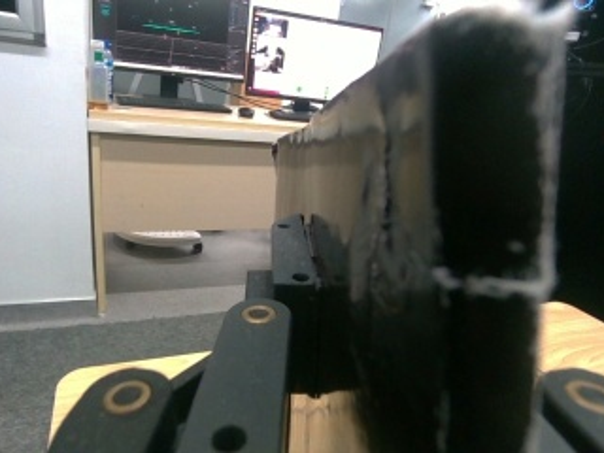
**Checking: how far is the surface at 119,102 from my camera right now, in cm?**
About 143.0 centimetres from the camera.

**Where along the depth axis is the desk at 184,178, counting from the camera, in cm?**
Around 141.8 centimetres.

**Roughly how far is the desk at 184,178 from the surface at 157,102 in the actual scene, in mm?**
Just about 351 millimetres.

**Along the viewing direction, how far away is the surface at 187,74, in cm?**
Maybe 165.1 centimetres.

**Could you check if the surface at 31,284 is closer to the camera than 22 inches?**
No

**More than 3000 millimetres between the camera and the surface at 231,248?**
No

